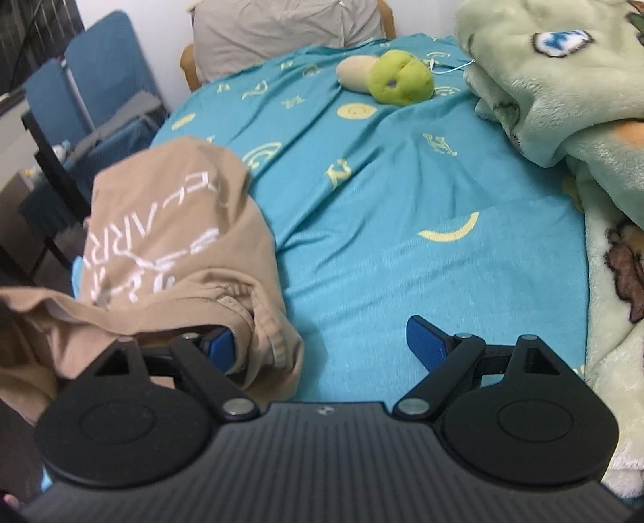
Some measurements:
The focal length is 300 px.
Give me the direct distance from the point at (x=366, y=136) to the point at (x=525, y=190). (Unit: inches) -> about 9 inches
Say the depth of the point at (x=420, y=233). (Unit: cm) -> about 25 centimeters
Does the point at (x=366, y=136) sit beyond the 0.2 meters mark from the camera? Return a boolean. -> true
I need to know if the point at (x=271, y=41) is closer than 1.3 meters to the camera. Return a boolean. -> true
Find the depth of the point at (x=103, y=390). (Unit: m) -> about 0.05 meters
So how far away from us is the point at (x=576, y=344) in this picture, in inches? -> about 6 inches
